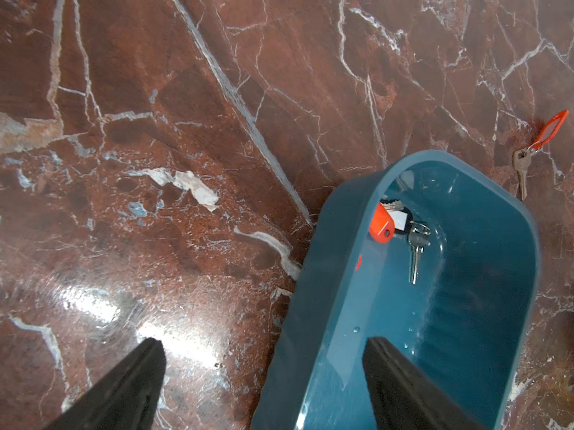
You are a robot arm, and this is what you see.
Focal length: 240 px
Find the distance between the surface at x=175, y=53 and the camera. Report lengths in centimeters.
14.1 cm

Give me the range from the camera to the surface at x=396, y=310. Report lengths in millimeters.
226 mm

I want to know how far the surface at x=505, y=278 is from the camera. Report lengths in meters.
0.203 m

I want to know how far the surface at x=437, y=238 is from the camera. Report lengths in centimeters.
24.1 cm

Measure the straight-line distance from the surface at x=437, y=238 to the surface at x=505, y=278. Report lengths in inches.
2.1 in

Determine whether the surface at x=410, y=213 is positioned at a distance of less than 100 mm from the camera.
nope

